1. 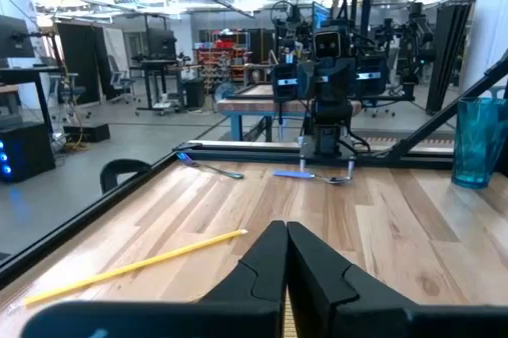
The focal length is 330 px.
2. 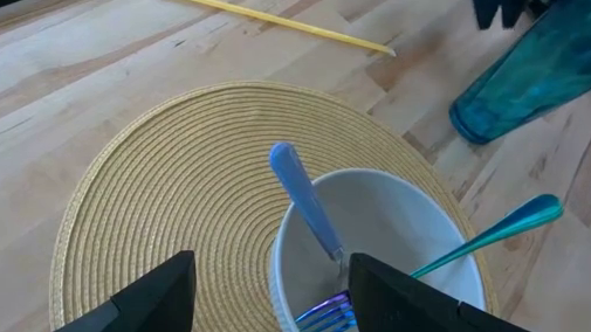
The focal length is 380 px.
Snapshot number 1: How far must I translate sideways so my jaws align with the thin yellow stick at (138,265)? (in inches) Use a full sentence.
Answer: To line the gripper up with the thin yellow stick at (138,265), it needs to move 7.1 inches left.
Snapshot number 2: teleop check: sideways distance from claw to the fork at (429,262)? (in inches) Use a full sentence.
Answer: Taken left-right from the claw, the fork at (429,262) is located 5.7 inches right.
